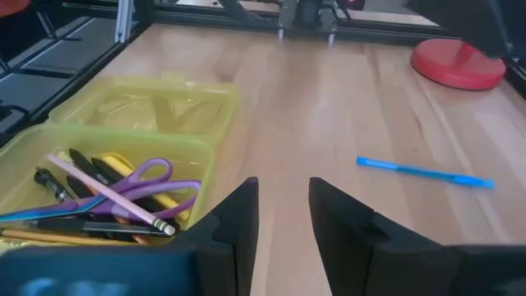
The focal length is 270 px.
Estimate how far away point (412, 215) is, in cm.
27.9
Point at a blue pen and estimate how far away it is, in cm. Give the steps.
Pixel: (424, 172)
Edge pixels: (356, 161), (493, 185)
Size in pixels = √((493 − 356)² + (185 − 161)²) = 139 px
Physical size ≈ 16.0 cm
Depth = focal length × physical size / size in pixels = 270 × 16.0 / 139 = 31.1 cm
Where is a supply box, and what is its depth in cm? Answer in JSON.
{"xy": [191, 98], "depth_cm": 41.0}
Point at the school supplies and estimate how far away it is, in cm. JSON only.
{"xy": [108, 193], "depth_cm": 25.1}
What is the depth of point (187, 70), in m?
0.47
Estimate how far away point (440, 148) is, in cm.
35.3
